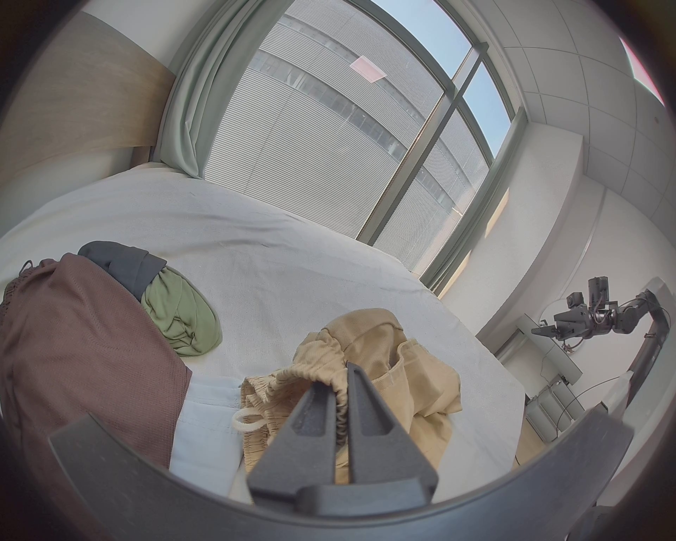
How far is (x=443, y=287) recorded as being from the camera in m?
1.997

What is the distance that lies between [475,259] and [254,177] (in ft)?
7.424

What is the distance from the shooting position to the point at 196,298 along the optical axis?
233 mm

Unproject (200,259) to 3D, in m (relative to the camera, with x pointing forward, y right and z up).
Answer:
(0.332, -0.291, 0.025)

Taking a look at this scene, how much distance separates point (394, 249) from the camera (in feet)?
5.652

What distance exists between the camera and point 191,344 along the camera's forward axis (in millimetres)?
189

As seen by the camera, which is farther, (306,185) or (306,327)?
(306,185)

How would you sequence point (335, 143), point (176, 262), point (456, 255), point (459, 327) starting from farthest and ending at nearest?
point (456, 255)
point (335, 143)
point (459, 327)
point (176, 262)

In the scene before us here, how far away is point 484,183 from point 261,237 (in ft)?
7.596

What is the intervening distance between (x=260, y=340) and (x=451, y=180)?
205.9 centimetres

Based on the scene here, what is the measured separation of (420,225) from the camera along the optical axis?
5.535 ft

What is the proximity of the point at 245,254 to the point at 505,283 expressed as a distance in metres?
2.227

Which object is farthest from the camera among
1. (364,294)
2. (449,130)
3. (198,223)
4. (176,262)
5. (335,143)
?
(449,130)

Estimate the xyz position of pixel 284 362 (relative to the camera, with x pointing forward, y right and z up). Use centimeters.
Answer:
(25.6, -8.1, -14.1)

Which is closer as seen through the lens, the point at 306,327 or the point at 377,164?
the point at 306,327

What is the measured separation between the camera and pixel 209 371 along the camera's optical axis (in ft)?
0.605

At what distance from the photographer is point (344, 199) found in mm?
1359

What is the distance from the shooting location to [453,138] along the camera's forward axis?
1.297 meters

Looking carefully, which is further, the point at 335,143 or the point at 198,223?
the point at 335,143

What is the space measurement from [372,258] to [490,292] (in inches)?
58.41

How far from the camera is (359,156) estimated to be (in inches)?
47.58

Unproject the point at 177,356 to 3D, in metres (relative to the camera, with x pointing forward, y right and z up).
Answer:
(0.162, -0.191, -0.102)

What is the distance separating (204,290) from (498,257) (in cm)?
235.1
